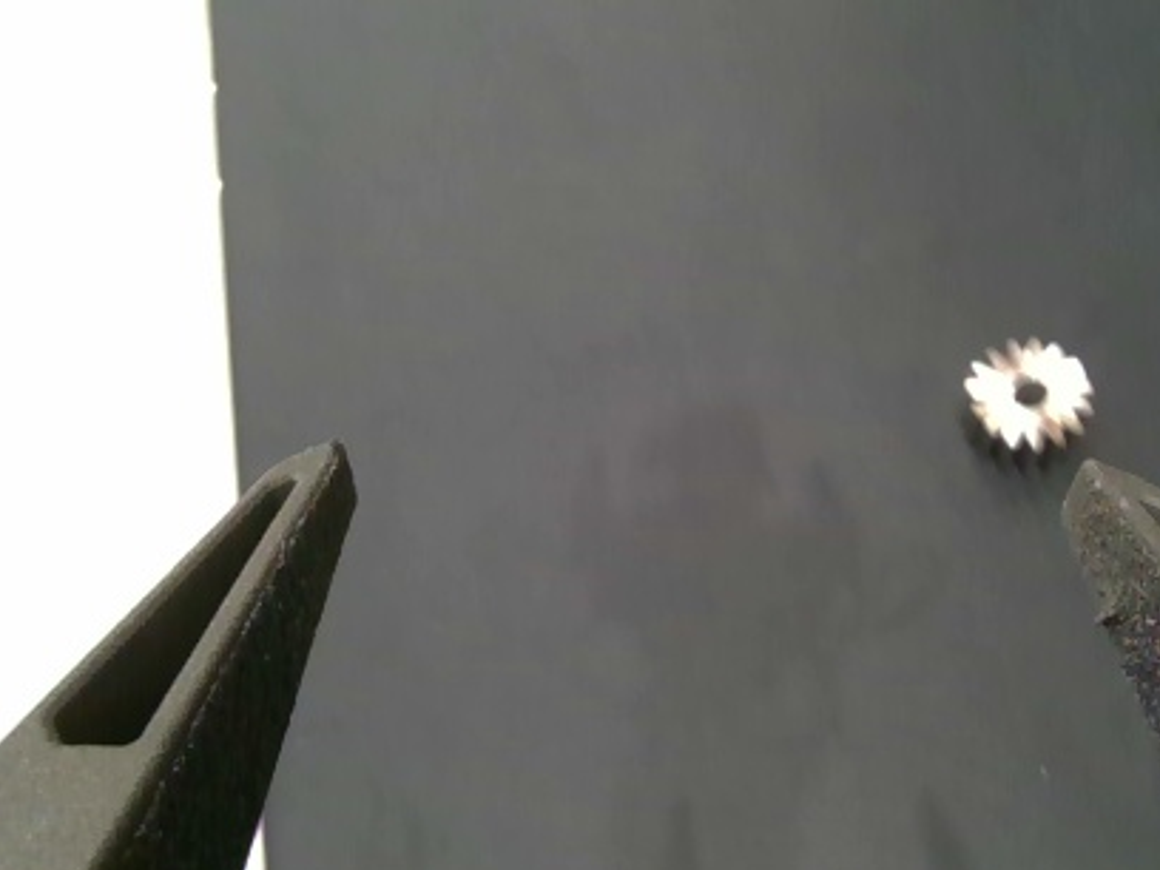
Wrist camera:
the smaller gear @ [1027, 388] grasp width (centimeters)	5
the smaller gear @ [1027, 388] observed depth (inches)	16
